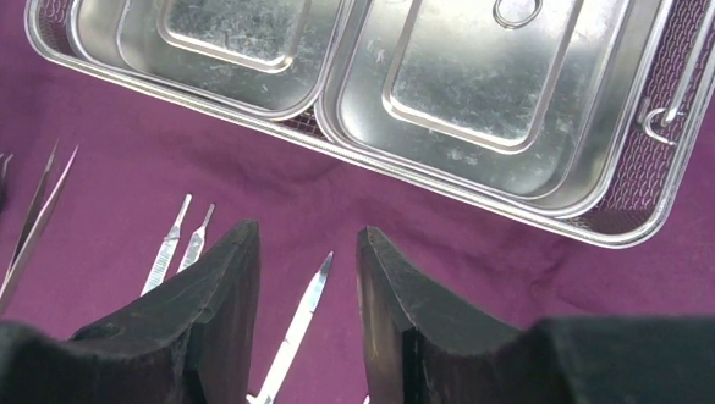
i need the depth for the spot at 362,178 -> 13.1 inches.
i need the depth for the spot at 407,189 -> Roughly 13.1 inches.
Find the distance between the spot at 577,193 and the camera. -> It's 11.7 inches away.
I need to know which of the spot at 262,0 and the spot at 410,363 is farther from the camera. -> The farther one is the spot at 262,0.
What's the camera's distance to the spot at 447,233? -> Roughly 13.0 inches from the viewpoint.
Estimate the camera's range to the spot at 323,385. -> It's roughly 13.3 inches from the lens.
Report the point-to-point distance between the spot at 262,0 and the spot at 447,233. -> I'd say 7.4 inches.
